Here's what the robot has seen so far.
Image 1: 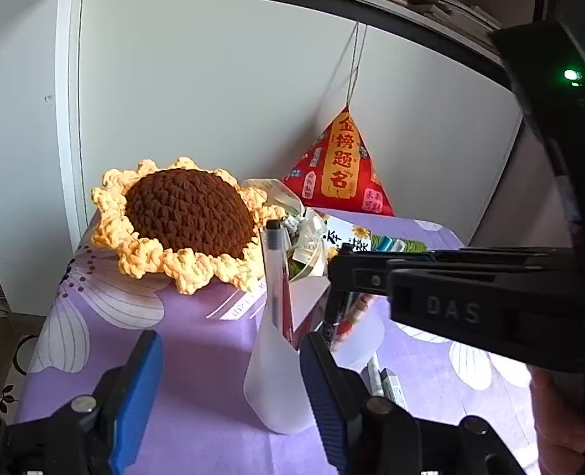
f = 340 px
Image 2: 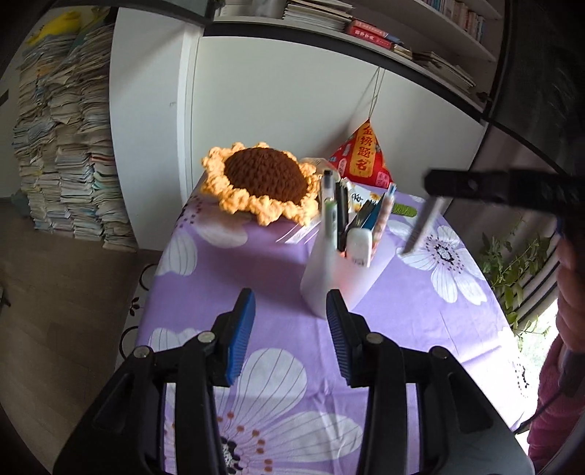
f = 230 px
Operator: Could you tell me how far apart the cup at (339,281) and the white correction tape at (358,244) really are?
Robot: About 39 millimetres, straight-line.
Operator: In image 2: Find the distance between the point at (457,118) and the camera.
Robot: Around 563 millimetres.
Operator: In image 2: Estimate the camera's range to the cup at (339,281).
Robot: Its depth is about 192 millimetres.
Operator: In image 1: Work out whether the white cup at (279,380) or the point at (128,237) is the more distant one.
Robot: Probably the point at (128,237).
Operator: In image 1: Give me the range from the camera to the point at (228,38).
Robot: Estimated at 515 millimetres.
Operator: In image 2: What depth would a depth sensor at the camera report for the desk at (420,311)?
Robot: Close to 265 millimetres.
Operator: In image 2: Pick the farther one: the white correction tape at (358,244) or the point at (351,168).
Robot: The point at (351,168), it's more distant.
